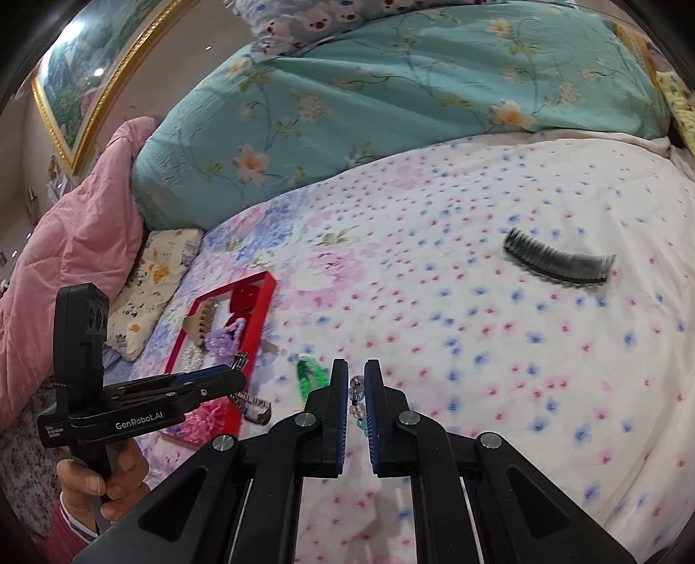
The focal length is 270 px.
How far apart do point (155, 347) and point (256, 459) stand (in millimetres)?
632

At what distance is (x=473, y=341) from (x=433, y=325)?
4.7 cm

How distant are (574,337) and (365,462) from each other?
0.688 ft

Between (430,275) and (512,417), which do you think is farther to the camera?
(430,275)

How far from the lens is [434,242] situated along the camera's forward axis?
34.3 cm

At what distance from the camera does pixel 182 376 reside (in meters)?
0.195

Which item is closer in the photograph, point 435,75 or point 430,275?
point 430,275

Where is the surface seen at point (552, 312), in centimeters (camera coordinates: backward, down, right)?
(-19.4, 1.3, 18.1)

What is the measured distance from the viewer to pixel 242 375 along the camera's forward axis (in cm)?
19.7

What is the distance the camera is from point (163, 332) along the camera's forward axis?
0.527m

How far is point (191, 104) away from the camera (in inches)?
17.17

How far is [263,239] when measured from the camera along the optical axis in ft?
1.841

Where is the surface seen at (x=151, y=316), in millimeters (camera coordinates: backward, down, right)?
(-571, 49, -540)

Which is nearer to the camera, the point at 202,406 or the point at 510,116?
the point at 202,406

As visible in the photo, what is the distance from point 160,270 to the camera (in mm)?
660

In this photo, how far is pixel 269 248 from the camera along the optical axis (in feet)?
1.719

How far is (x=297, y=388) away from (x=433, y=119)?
515 mm
